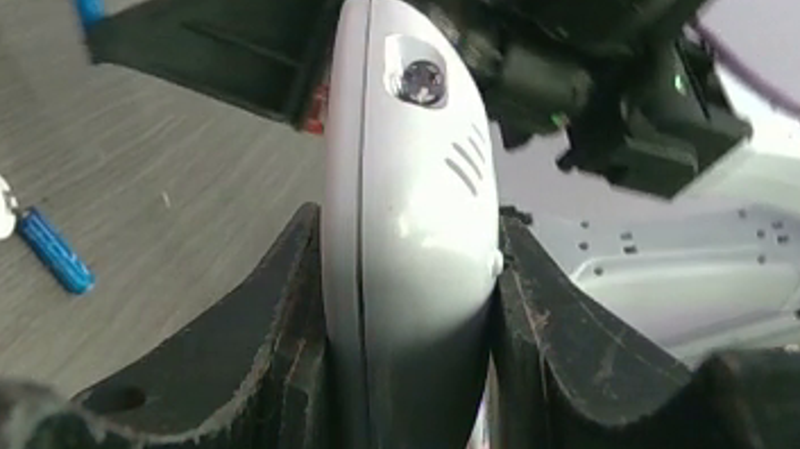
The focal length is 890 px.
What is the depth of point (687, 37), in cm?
43.8
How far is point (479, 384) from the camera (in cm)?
10.0
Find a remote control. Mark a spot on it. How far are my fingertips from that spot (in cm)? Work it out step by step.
Where the fingertips would meet: pixel (412, 225), depth ≈ 14.9 cm
Remote control: pixel (406, 132), depth ≈ 9.0 cm
Forward = object depth - fingertip depth = 9.0 - 14.9 = -5.9 cm
Right of the fingertips ≈ 0.1 cm
Down from the fingertips ≈ -1.7 cm
Straight-line distance = √(forward² + right² + down²) = √((-5.9)² + 0.1² + (-1.7)²) = 6.1 cm
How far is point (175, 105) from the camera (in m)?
0.515
